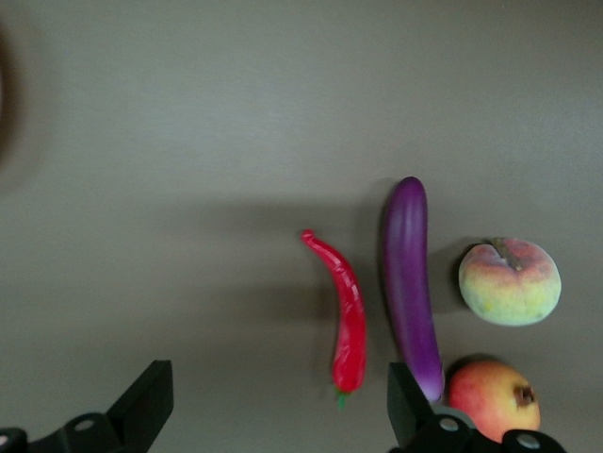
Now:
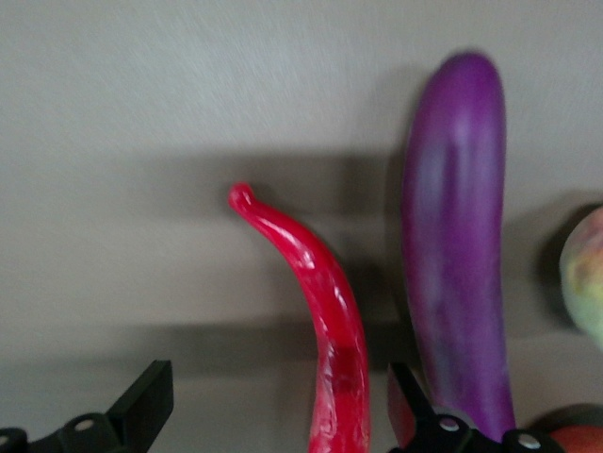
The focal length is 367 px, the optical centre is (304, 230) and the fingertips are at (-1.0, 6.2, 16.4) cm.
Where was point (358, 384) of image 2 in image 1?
[361, 329]
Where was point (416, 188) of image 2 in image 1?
[389, 236]
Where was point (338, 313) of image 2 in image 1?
[351, 294]
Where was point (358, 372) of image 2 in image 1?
[361, 323]
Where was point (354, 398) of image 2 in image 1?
[359, 335]
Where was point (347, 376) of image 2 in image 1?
[355, 325]
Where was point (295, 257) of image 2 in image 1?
[332, 265]
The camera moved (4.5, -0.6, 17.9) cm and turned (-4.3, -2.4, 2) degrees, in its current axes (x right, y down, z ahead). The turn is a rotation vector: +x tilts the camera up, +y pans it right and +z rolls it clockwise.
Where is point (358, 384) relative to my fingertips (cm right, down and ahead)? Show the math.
In image 1: (361, 329)
Lens distortion: small
With the camera's turn undone = (361, 329) rotated by (4.3, 2.4, -2) degrees = (379, 298)
Disparity in y = 298 - 384 = -86 px
Pixels from centre = 298 - 230 = 68 px
Depth = (focal length * move down - pixels from centre * move ahead) / disparity = (367 * (-0.6) - 68 * 17.9) / (-86) = (-220.2 - 1217.2) / (-86) = -1437.4 / (-86) = 16.7 cm
Right of the camera = (x - centre x) * depth / focal length = (358 - 304) * 16.7 / 367 = 2.5 cm
Down from the camera = (y - centre y) * depth / focal length = (384 - 230) * 16.7 / 367 = 7.0 cm
From the fingertips = (right, down, depth) - fingertips = (2.5, 7.0, 16.7) - (-1.0, 6.2, 16.4) = (3.5, 0.8, 0.3) cm
Between the fingers? maybe
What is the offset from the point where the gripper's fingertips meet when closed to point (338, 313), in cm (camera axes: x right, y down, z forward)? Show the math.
In image 1: (351, 294)
Lens distortion: small
With the camera's turn undone = (351, 294) rotated by (4.3, 2.4, -2) degrees = (368, 264)
Disparity in y = 264 - 313 = -49 px
Pixels from centre = 264 - 230 = 34 px
Depth = (focal length * move down - pixels from centre * move ahead) / disparity = (367 * (-0.6) - 34 * 17.9) / (-49) = (-220.2 - 608.6) / (-49) = -828.8 / (-49) = 16.9 cm
Right of the camera = (x - centre x) * depth / focal length = (338 - 304) * 16.9 / 367 = 1.6 cm
Down from the camera = (y - centre y) * depth / focal length = (313 - 230) * 16.9 / 367 = 3.8 cm
From the fingertips = (right, down, depth) - fingertips = (1.6, 3.8, 16.9) - (-1.0, 6.2, 16.4) = (2.6, -2.4, 0.5) cm
Between the fingers? no
